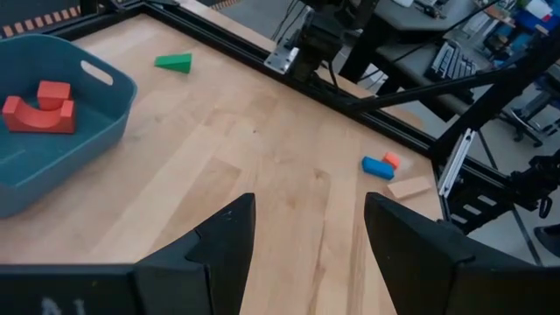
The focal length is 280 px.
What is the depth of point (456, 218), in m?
0.730
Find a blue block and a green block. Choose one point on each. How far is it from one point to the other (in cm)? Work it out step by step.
Blue block: pixel (380, 169), depth ≈ 53.0 cm
Green block: pixel (176, 62), depth ≈ 50.7 cm
Gap across the image ≈ 42.0 cm
Depth gap = 53.0 − 50.7 = 2.3 cm
Total distance = √(gap across the image² + depth gap²) = √(42.0² + 2.3²) = 42.1 cm
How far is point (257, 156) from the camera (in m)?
0.452
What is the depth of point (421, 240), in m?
0.069
